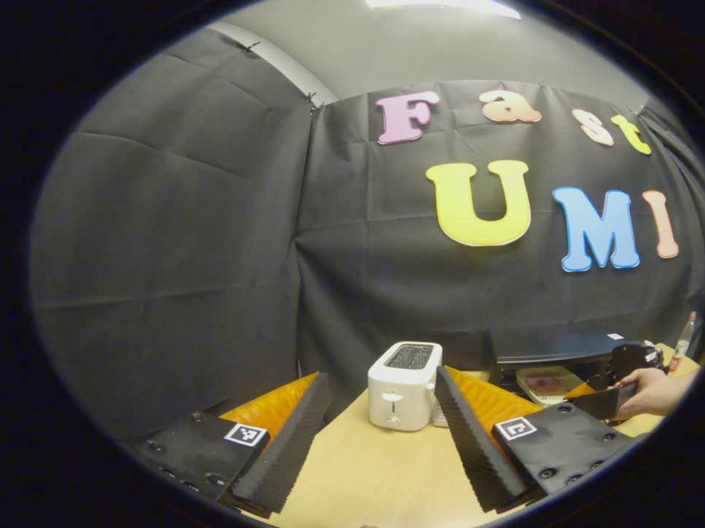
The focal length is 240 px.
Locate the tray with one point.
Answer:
(547, 385)

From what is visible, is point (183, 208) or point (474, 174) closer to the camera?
point (183, 208)

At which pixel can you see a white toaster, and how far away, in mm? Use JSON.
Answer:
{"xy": [403, 385], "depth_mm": 370}

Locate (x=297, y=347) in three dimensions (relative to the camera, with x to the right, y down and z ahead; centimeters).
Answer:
(-20.7, 34.4, 79.0)

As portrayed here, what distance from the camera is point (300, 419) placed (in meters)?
0.085

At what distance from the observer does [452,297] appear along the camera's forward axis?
0.671 metres

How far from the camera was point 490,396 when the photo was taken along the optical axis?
0.284ft

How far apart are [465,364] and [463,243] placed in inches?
17.72

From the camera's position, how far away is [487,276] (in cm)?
62.9

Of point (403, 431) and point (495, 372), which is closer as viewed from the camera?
point (495, 372)

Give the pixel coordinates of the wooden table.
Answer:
(374, 462)

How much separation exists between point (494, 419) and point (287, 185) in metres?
0.947

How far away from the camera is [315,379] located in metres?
0.131

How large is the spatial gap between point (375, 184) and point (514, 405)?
87.3cm

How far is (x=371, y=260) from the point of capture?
0.794 meters

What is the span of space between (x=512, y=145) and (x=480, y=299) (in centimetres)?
65.5

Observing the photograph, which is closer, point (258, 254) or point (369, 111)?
point (258, 254)

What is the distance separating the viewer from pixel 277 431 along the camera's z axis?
0.235 ft

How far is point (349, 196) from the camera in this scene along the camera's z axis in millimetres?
869

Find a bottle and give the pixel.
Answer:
(684,341)

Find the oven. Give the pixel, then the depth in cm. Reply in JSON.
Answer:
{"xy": [550, 345], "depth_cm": 32.4}

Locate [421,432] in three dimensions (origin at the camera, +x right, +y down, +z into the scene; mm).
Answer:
(138, 417, 369)
